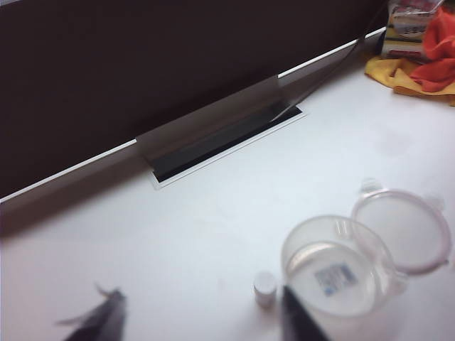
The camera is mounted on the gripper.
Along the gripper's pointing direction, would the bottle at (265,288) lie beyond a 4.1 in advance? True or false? True.
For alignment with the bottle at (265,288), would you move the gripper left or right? right
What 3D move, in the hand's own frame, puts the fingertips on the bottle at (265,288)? 2.0 in right, 11.0 in down, 9.8 in forward.
